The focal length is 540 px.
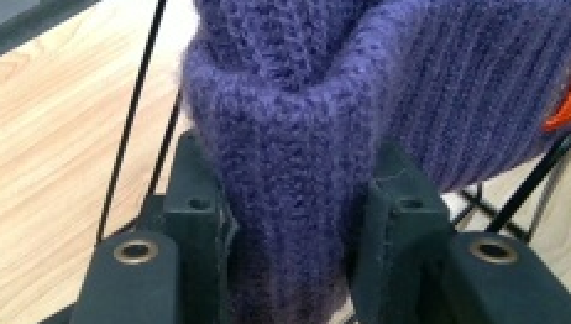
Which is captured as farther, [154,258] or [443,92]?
[443,92]

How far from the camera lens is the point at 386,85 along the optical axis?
78mm

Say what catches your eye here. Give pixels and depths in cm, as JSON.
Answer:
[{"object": "cuff", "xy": [292, 236], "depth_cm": 8.1}]

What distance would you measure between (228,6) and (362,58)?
0.020 meters

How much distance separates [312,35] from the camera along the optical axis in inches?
2.84

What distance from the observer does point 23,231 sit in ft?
1.020

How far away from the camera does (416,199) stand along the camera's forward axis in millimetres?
77

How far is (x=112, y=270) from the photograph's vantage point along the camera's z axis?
65mm

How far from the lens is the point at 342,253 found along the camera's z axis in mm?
88

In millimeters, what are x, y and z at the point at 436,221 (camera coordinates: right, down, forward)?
(20, 8, 74)

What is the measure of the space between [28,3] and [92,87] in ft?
3.662

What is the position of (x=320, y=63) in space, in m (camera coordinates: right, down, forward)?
(0.005, -0.014, 0.074)

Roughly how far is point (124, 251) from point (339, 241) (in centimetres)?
3.4

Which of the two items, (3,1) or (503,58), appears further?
(3,1)

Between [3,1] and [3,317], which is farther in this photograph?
[3,1]

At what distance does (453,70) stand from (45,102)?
1.123ft

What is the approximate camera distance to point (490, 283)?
64 millimetres

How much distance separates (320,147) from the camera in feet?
0.240
